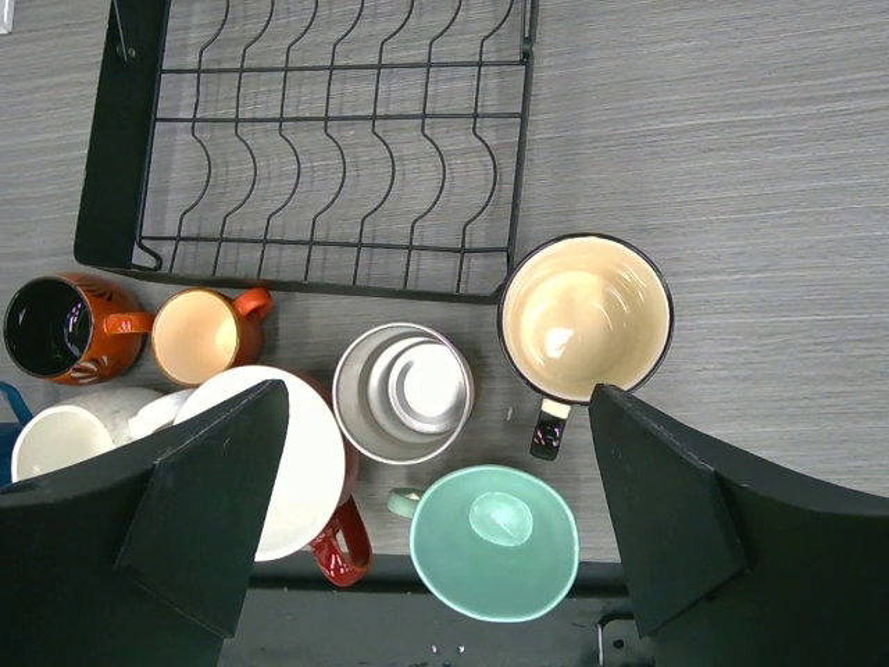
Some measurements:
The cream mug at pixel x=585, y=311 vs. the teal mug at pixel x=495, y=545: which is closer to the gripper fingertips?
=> the cream mug
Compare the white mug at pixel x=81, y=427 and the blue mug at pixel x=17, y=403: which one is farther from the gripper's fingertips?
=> the blue mug
